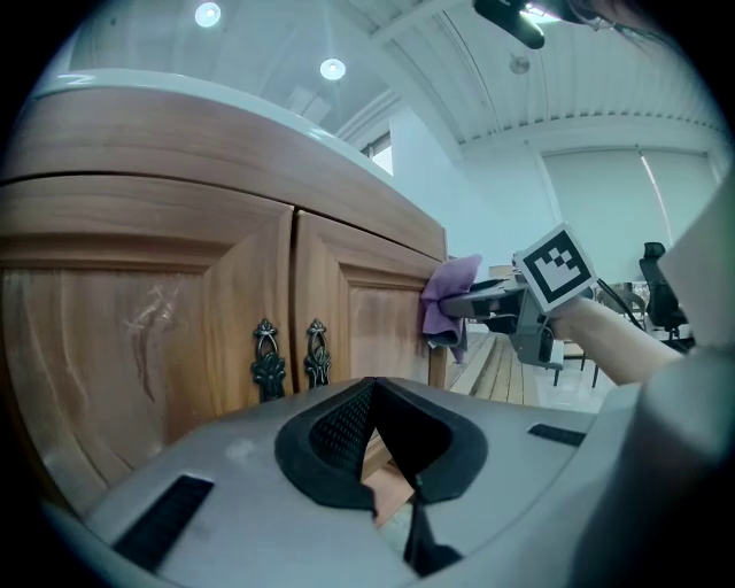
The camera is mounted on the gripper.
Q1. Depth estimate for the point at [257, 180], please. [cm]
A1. 9.0 cm

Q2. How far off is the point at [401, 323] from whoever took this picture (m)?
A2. 0.211 m

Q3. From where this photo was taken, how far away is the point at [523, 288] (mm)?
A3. 146 mm

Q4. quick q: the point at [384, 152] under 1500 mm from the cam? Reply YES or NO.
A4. NO

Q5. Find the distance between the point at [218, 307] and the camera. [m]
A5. 0.079 m

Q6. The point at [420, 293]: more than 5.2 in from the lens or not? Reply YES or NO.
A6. YES

